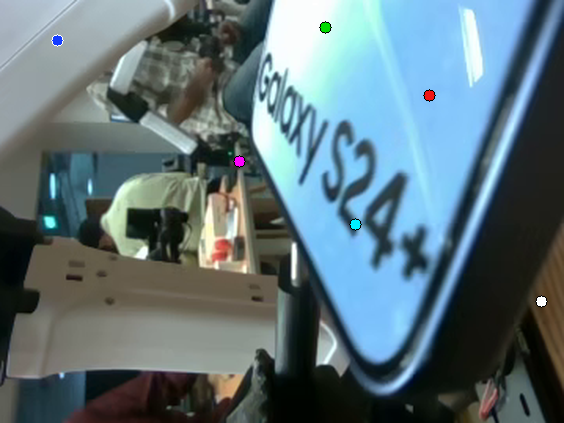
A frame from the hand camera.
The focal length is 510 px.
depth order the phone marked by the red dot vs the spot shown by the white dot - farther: The spot shown by the white dot
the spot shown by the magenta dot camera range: 1921 mm
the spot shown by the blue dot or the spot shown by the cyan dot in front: The spot shown by the cyan dot
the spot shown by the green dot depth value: 67 mm
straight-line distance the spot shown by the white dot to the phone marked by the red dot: 398 mm
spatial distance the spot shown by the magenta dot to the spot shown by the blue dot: 1739 mm
